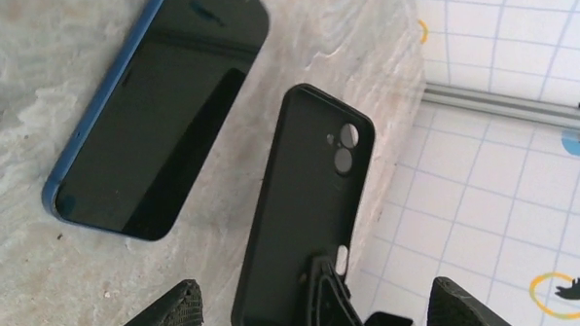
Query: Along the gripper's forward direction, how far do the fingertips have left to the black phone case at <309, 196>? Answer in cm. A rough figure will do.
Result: 13 centimetres
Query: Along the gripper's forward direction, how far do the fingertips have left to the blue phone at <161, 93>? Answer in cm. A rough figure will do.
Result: 10 centimetres
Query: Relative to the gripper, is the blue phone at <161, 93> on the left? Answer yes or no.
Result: Yes
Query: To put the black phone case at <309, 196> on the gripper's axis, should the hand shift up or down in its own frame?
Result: Down
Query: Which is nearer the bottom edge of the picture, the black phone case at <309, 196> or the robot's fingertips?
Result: The robot's fingertips
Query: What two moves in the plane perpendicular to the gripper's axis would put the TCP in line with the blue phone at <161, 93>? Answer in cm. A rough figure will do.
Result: Left by 7 centimetres and up by 2 centimetres
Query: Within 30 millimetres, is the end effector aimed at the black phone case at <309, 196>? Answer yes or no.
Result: No
